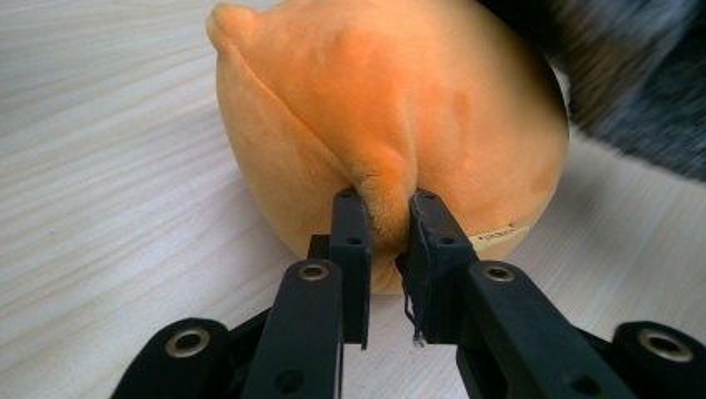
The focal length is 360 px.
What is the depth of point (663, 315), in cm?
20.2
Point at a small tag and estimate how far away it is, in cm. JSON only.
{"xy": [483, 240], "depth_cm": 10.8}
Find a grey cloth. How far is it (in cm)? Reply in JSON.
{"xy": [626, 45], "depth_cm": 12.2}
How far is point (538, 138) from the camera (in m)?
0.115
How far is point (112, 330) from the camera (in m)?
0.135
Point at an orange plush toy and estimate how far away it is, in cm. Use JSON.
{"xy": [388, 95], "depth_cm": 9.9}
